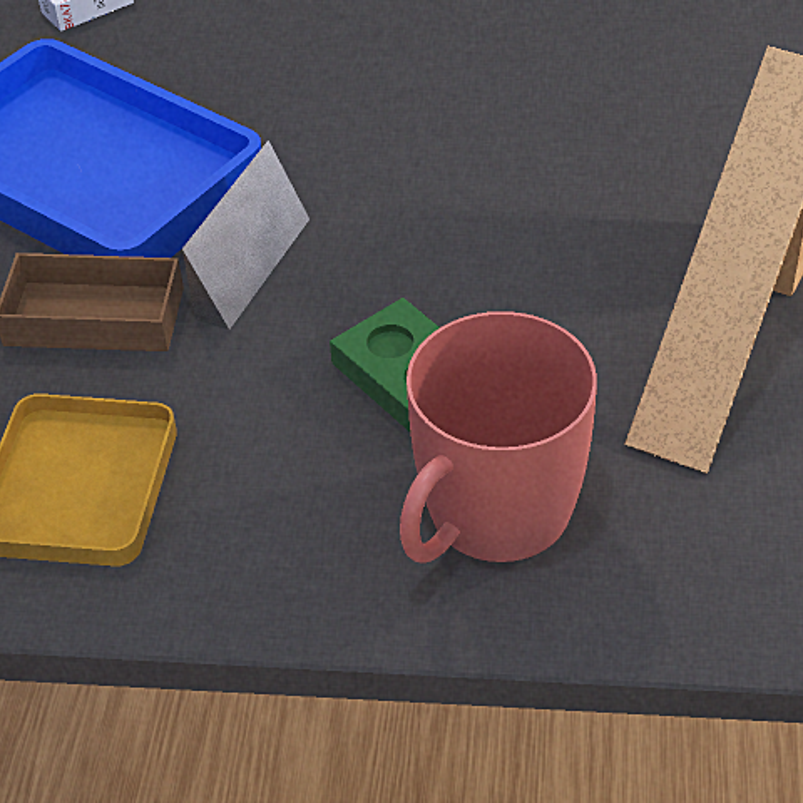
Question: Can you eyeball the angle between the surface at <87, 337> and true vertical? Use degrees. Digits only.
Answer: 0

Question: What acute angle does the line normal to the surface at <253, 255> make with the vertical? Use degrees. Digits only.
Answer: 68

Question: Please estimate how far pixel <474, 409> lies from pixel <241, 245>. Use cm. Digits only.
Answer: 20.3

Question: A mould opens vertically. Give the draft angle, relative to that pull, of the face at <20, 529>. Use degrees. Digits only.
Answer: 90

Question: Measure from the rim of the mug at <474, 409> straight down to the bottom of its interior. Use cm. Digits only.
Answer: 9.9

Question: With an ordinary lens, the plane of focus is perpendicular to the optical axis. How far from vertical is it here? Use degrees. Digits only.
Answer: 48

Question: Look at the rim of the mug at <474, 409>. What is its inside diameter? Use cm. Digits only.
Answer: 9.3

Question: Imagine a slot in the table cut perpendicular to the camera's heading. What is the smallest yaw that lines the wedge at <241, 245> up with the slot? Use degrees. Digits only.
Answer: 66

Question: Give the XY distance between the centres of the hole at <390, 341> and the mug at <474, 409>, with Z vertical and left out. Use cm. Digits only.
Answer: 12.6

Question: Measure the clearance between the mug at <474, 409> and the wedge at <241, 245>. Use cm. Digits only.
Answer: 17.3

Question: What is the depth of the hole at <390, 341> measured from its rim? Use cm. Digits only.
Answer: 0.6

